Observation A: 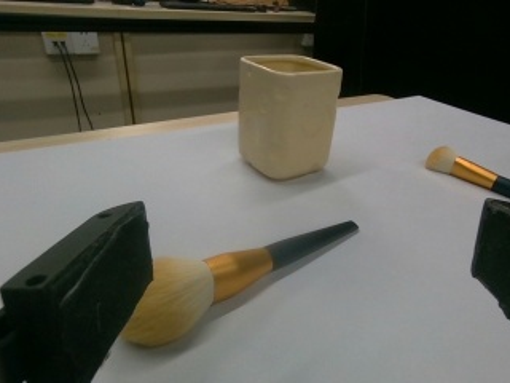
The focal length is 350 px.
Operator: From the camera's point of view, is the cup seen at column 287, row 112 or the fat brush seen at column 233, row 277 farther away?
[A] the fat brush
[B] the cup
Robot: [B] the cup
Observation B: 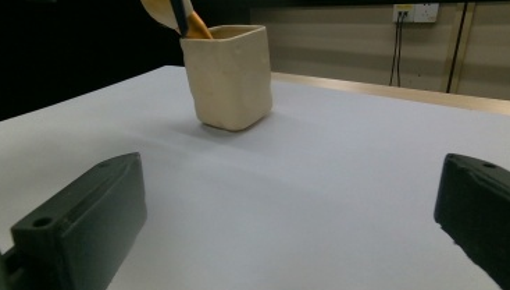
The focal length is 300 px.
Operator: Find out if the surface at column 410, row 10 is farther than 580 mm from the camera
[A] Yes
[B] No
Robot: [A] Yes
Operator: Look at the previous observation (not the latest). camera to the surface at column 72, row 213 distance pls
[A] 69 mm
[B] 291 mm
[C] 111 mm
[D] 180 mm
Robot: [B] 291 mm
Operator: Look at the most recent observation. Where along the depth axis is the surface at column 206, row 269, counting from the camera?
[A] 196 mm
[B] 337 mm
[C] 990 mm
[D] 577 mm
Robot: [A] 196 mm
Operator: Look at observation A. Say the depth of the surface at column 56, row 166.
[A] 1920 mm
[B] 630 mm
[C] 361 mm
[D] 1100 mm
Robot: [C] 361 mm
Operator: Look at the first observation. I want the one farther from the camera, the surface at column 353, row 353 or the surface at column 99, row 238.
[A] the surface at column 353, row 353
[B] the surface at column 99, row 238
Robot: [A] the surface at column 353, row 353
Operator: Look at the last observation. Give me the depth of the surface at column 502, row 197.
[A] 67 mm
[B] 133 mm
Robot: [A] 67 mm
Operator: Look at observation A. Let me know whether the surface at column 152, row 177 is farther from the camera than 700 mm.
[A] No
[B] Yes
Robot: [A] No
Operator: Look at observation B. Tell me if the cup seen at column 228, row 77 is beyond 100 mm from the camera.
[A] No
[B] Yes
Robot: [B] Yes
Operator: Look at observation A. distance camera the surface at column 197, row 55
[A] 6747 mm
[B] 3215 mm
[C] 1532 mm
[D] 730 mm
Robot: [C] 1532 mm
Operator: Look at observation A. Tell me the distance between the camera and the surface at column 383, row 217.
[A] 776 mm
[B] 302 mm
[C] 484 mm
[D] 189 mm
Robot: [B] 302 mm
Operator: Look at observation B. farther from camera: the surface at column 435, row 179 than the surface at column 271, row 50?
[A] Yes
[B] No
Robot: [B] No
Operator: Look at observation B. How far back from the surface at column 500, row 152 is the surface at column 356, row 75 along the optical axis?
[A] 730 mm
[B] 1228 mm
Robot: [B] 1228 mm
